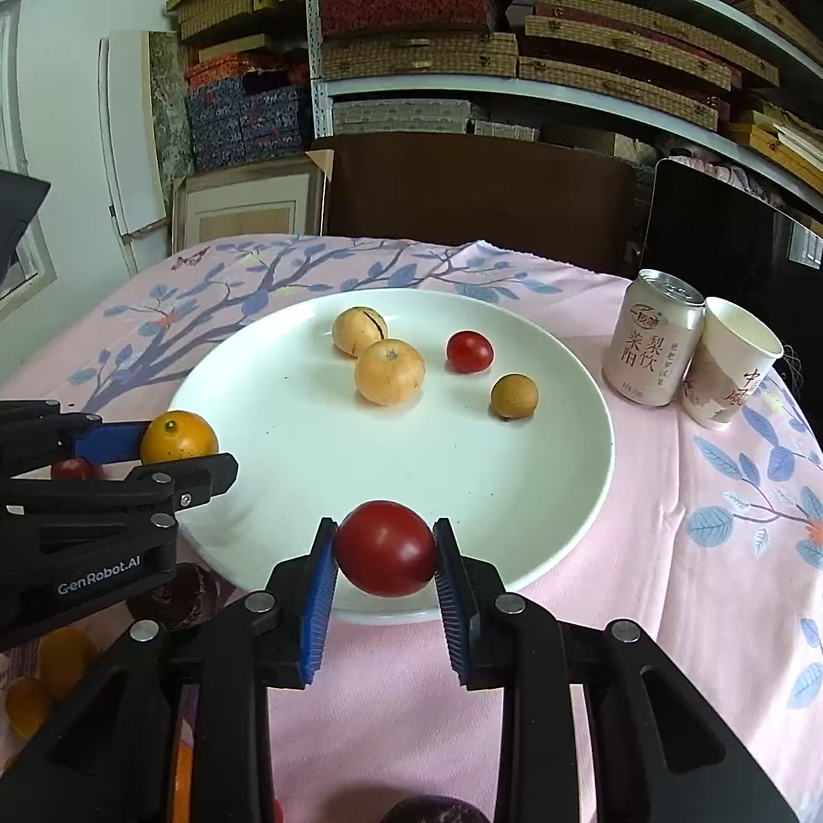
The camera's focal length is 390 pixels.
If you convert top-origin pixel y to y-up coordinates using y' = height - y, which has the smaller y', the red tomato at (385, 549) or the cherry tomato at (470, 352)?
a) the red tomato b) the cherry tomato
a) the red tomato
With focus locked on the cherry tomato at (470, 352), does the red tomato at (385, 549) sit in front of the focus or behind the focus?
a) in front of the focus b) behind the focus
a) in front of the focus
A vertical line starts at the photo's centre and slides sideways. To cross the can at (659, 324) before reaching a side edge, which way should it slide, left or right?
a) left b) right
b) right
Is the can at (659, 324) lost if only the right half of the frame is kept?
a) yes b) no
b) no
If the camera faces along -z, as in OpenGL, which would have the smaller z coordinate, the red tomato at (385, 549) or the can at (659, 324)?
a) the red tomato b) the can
b) the can
